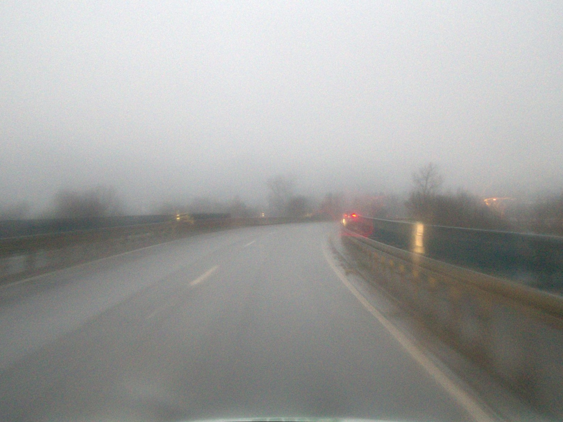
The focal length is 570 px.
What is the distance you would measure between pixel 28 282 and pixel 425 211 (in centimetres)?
775

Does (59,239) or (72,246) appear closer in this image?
(59,239)

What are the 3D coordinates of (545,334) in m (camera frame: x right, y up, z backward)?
(3.02, -1.35, -6.59)

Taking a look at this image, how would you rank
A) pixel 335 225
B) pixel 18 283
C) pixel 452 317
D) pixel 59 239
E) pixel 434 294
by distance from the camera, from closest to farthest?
pixel 452 317 → pixel 434 294 → pixel 18 283 → pixel 59 239 → pixel 335 225

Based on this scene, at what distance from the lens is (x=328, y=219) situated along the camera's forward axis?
95.9ft

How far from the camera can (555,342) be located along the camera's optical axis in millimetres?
6267

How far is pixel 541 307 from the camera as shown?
5.74 meters

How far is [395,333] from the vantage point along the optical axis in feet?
25.9

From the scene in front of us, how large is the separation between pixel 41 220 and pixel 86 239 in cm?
142

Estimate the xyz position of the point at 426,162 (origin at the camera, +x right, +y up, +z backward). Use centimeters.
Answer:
(265, 84, -1047)

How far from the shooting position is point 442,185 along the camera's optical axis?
1045cm

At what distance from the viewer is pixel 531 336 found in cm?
656

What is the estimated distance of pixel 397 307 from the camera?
921 cm

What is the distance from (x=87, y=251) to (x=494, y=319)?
45.8ft

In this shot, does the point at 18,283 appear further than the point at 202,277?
No

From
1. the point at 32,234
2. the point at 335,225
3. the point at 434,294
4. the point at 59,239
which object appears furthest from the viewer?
the point at 335,225

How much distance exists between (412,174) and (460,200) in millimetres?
973

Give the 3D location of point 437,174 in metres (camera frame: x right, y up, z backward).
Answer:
(2.88, 0.65, -10.54)

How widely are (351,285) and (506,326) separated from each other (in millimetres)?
5109

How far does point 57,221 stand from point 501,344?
616 inches

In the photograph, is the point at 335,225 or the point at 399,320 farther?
the point at 335,225

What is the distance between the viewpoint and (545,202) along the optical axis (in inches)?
1558

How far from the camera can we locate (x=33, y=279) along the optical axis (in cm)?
1163
